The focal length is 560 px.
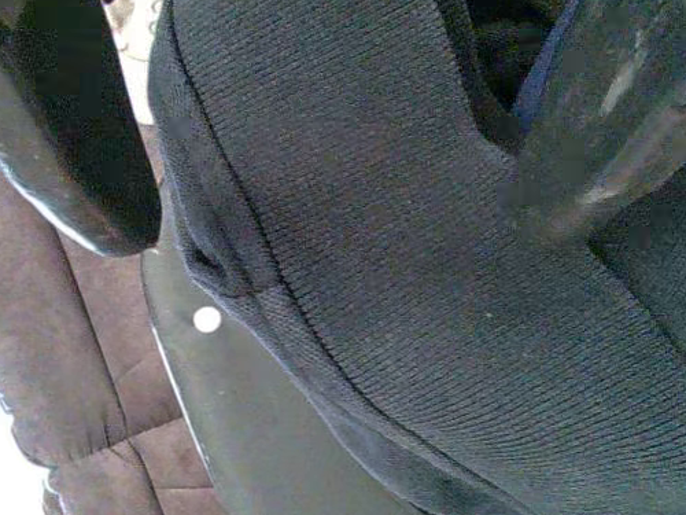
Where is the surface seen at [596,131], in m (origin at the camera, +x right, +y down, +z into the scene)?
(0.032, -0.016, 0.071)

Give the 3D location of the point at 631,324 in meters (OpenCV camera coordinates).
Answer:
(0.051, 0.012, 0.101)

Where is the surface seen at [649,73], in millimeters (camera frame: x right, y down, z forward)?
(34, -20, 63)

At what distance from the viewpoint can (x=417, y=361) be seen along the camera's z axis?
0.105 m

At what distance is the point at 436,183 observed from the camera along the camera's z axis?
0.103 metres

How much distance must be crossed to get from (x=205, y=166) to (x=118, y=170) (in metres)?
0.022

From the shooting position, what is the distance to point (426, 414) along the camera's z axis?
0.109 meters

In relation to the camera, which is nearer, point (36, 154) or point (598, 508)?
point (36, 154)

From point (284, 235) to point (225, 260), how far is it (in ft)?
0.046

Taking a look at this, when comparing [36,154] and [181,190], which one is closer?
[36,154]

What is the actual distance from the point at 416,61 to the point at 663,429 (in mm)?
78

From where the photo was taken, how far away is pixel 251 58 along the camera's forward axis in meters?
0.098

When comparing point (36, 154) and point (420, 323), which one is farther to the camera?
point (420, 323)

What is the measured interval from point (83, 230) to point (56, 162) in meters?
0.019

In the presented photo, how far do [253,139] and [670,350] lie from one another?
83 mm

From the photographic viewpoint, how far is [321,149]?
0.099 meters

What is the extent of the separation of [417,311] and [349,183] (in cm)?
2.7

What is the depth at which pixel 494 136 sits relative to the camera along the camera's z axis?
104 millimetres

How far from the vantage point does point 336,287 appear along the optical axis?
0.351ft

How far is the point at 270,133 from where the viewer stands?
0.328 feet

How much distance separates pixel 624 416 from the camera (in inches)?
3.90
